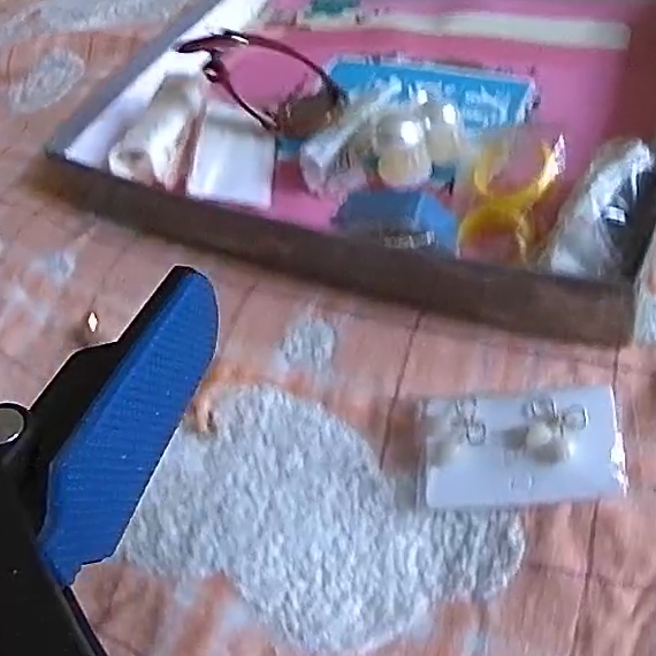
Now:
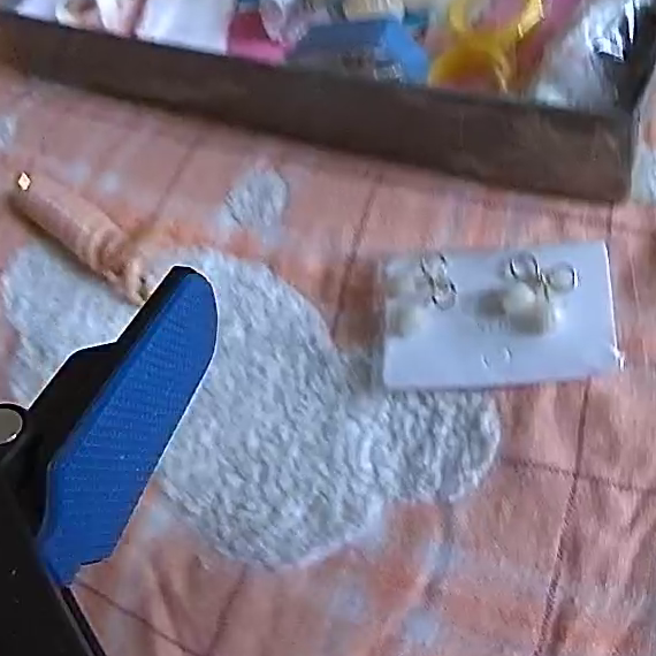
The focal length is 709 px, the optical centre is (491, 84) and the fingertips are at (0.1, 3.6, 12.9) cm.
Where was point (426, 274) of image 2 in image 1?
[460, 414]
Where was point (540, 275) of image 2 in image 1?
[556, 415]
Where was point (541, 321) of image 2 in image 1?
[557, 453]
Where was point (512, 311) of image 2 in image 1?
[533, 445]
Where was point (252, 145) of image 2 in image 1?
[300, 293]
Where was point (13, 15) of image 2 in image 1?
[64, 159]
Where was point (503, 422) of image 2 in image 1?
[527, 535]
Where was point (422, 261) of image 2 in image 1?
[457, 403]
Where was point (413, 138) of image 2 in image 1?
[445, 294]
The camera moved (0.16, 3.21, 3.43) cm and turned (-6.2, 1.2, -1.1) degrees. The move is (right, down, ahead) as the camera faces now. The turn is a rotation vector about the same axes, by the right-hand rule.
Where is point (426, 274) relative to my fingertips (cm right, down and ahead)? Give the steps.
In image 1: (460, 414)
Lens distortion: too large to triangulate
Estimated depth ≈ 19.4 cm
Right of the camera ≈ -1.8 cm
Down from the camera ≈ 5.4 cm
From the fingertips = (right, down, depth) - fingertips = (-1.8, 5.4, 19.4) - (0.1, 3.6, 12.9) = (-1.9, 1.8, 6.5) cm
Between the fingers? no
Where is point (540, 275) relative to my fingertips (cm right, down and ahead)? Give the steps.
In image 1: (556, 415)
Lens distortion: too large to triangulate
Estimated depth ≈ 18.9 cm
Right of the camera = (x - centre x) * depth / focal length = (540 - 491) * 18.9 / 709 = 1.3 cm
Down from the camera = (y - centre y) * depth / focal length = (275 - 84) * 18.9 / 709 = 5.1 cm
From the fingertips = (right, down, depth) - fingertips = (1.3, 5.1, 18.9) - (0.1, 3.6, 12.9) = (1.2, 1.5, 6.0) cm
Between the fingers? no
